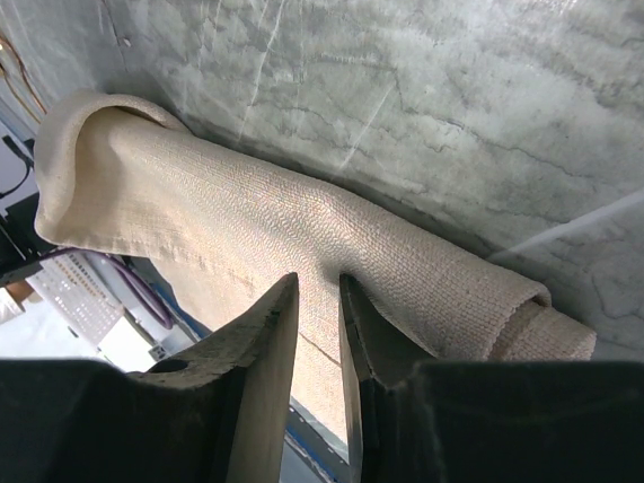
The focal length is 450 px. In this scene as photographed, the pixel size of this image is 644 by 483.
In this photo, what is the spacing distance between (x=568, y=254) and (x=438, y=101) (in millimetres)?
39

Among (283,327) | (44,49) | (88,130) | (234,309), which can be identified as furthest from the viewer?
(44,49)

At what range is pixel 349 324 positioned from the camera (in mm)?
109

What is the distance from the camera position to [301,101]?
11.5 cm

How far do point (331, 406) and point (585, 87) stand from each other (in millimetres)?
180

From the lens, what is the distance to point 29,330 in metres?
2.699

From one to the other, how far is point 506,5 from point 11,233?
1.746 ft

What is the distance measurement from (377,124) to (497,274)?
0.043 m

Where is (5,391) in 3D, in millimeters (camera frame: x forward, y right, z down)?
(34, -24, 11)

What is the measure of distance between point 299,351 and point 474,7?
0.160 meters

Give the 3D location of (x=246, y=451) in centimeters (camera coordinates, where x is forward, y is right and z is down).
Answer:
(8.4, -1.4, 3.9)

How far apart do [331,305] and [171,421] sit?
10.3 cm

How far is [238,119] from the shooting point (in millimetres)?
145

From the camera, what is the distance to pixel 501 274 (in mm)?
94

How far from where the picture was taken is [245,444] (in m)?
0.082

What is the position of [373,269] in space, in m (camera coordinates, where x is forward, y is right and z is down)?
(0.114, 0.013, 0.007)

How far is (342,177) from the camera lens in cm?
12.2

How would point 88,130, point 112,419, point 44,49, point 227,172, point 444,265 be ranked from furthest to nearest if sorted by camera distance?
point 44,49 → point 88,130 → point 227,172 → point 444,265 → point 112,419

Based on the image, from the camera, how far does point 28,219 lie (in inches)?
18.48

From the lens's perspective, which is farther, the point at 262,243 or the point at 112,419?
the point at 262,243

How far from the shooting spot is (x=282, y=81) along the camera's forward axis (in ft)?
0.382

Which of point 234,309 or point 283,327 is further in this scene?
point 234,309

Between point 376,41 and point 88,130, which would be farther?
point 88,130
